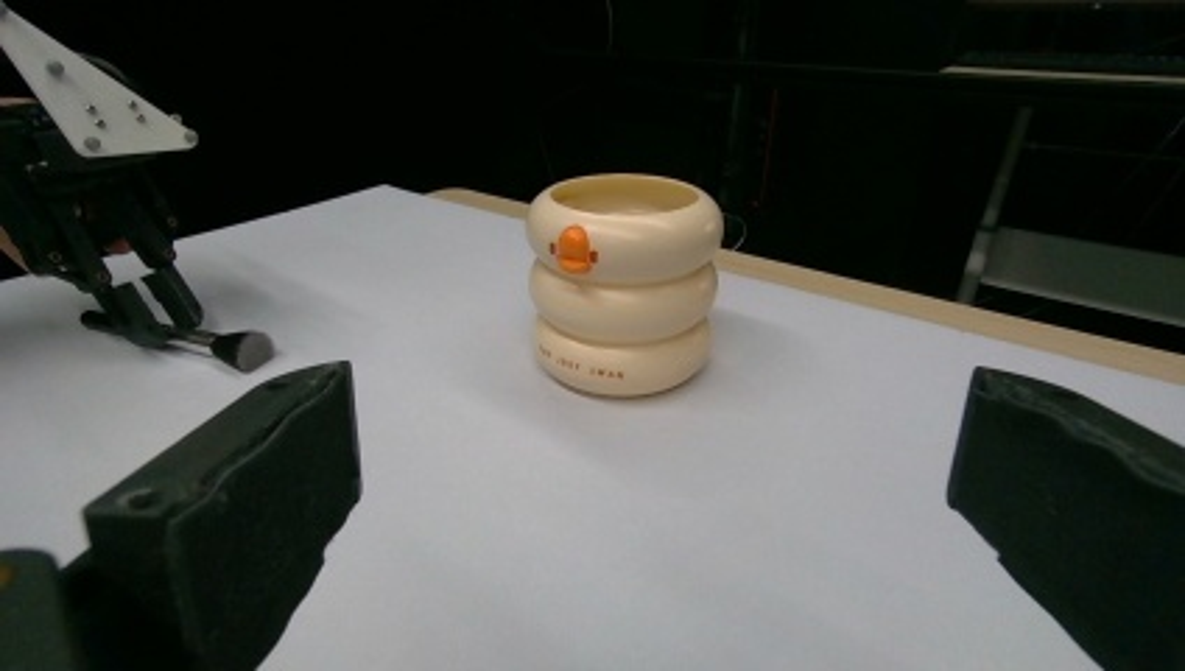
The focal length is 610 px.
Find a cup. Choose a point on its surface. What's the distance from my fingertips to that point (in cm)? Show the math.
Where the fingertips would meet: at (639, 370), depth ≈ 11.2 cm
Cup: at (624, 230), depth ≈ 27.7 cm
Ahead = object depth - fingertip depth = 27.7 - 11.2 = 16.5 cm
Right of the fingertips ≈ 0.6 cm
Down from the fingertips ≈ -5.4 cm
Total distance = √(ahead² + right² + down²) = √(16.5² + 0.6² + (-5.4)²) = 17.4 cm
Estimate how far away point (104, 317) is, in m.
0.386
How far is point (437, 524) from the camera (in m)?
0.246
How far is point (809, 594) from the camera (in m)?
0.215
